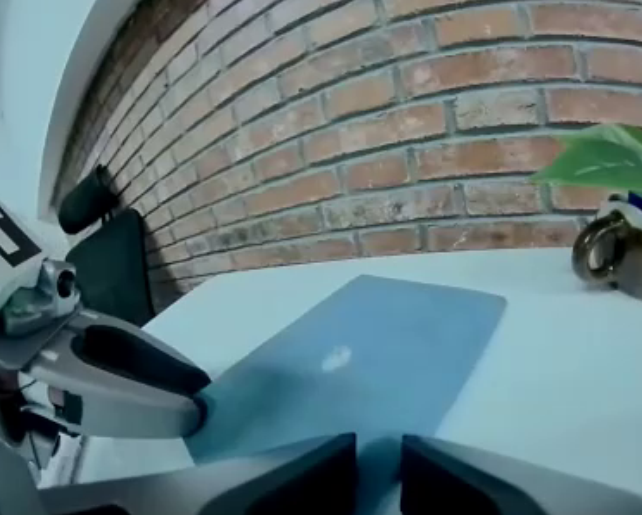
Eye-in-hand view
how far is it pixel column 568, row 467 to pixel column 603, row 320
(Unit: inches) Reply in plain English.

The Euclidean distance from pixel column 568, row 467 to pixel column 603, row 320 measures 4.6 in.

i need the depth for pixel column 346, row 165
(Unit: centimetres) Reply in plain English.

Pixel column 346, row 165 has a depth from the camera of 42.8 cm.

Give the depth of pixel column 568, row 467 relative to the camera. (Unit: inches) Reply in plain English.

Measured from the camera, pixel column 568, row 467 is 2.1 in away.

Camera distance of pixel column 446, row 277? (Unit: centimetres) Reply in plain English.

The distance from the camera to pixel column 446, row 277 is 23.3 cm.

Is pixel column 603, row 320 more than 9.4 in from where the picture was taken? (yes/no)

No

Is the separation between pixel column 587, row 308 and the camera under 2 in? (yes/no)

No

